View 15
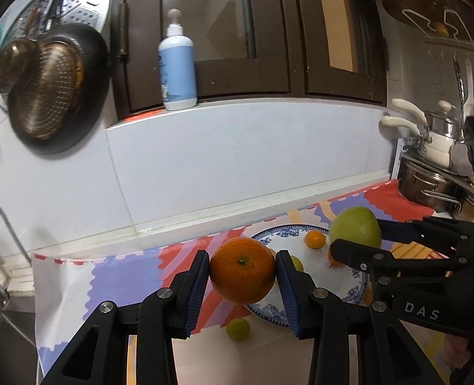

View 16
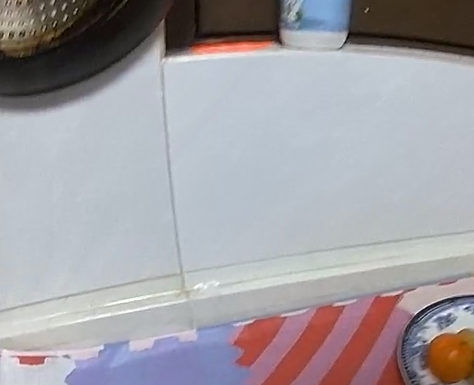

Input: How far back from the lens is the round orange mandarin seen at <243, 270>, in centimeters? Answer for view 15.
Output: 9.9
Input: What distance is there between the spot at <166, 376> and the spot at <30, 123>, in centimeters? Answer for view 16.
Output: 23.3
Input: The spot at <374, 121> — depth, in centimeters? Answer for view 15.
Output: 42.5
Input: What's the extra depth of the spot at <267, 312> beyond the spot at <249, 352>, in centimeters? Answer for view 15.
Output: 4.0
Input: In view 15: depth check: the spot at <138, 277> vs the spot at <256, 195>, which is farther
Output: spot at <256, 195>
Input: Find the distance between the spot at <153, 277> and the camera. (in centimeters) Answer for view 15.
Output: 30.8
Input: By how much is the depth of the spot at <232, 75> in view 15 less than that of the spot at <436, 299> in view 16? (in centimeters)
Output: 6.0
